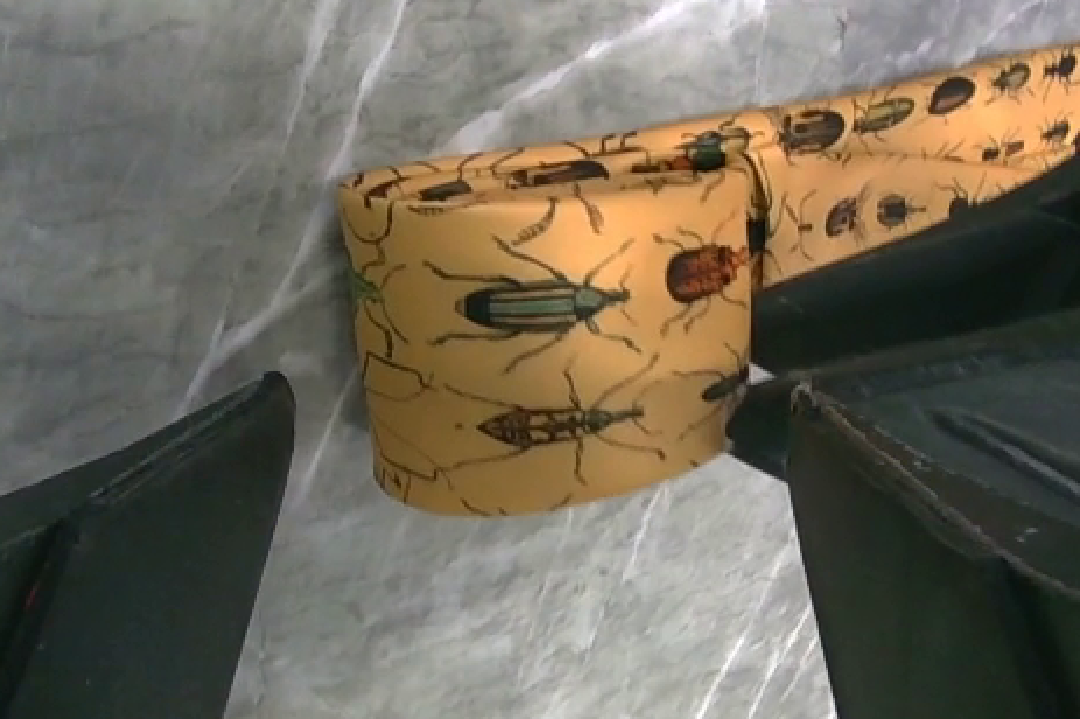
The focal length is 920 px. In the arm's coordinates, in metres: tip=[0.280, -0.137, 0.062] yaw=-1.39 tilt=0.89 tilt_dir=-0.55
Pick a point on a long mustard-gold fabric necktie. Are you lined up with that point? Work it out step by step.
Long mustard-gold fabric necktie: at (553, 292)
Where the gripper would land if it went straight down: (528, 401)
Gap right in the image: about 0.003 m
Gap up in the image: about 0.019 m
Image right, in the arm's axes = (cos(yaw), sin(yaw)) = (cos(-1.39), sin(-1.39)) = (0.180, -0.984)
Image up, in the arm's axes = (-sin(yaw), cos(yaw)) = (0.984, 0.180)
Move = gap right * image right + gap up * image up = 0.003 * (0.180, -0.984) + 0.019 * (0.984, 0.180) = (0.019, 0.000) m
New position = tip + move = (0.280, -0.137) + (0.019, 0.000) = (0.299, -0.137) m
Distance to move = sqrt(0.019^2 + 0.000^2) = 0.019 m
Lined up (within 0.02 m)? 0.019 < 0.02, so yes
